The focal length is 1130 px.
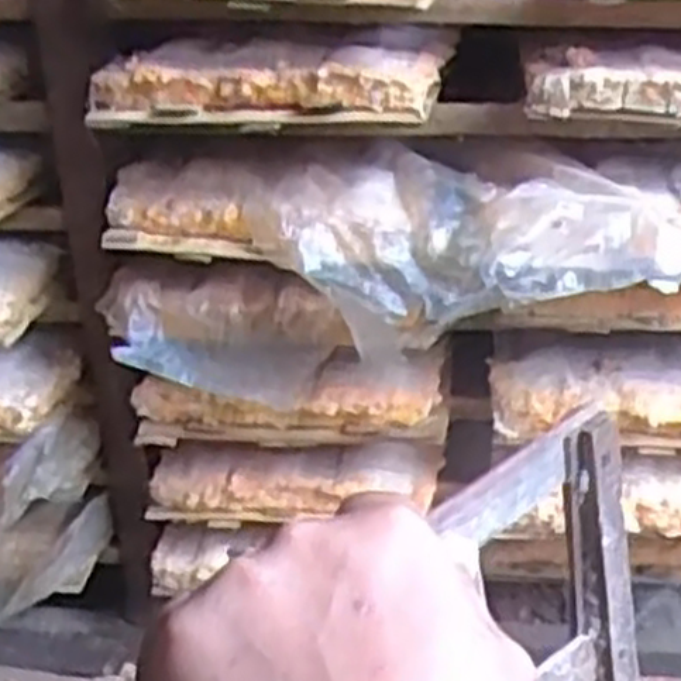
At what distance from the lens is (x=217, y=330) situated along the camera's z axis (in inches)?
32.07

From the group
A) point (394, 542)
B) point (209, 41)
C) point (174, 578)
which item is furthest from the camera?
point (174, 578)

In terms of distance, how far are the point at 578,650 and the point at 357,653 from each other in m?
0.17

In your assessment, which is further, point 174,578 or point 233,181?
point 174,578

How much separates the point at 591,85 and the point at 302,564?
0.55 m

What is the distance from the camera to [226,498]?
87.8 cm

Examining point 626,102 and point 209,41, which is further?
point 209,41

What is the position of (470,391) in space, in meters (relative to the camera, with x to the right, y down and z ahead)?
(0.105, 0.041, 0.908)

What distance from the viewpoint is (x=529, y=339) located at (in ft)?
2.90

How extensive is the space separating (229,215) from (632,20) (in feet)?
1.02

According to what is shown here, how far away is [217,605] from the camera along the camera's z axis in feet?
0.84

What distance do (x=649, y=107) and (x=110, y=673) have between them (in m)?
0.66

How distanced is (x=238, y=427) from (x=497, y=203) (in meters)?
0.25

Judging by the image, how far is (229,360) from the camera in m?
0.82

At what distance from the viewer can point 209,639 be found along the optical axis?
253mm

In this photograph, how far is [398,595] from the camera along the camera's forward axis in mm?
261

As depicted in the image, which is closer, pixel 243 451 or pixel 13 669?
pixel 243 451

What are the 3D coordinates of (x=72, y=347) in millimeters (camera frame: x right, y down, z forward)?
(-216, 6, 927)

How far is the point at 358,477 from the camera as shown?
2.921 ft

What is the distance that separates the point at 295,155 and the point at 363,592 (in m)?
0.62

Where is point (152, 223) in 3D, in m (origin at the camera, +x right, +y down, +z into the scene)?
(-0.131, -0.082, 0.797)

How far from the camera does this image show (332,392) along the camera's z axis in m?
0.82

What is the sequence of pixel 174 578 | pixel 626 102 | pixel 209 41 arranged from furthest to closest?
pixel 174 578, pixel 209 41, pixel 626 102
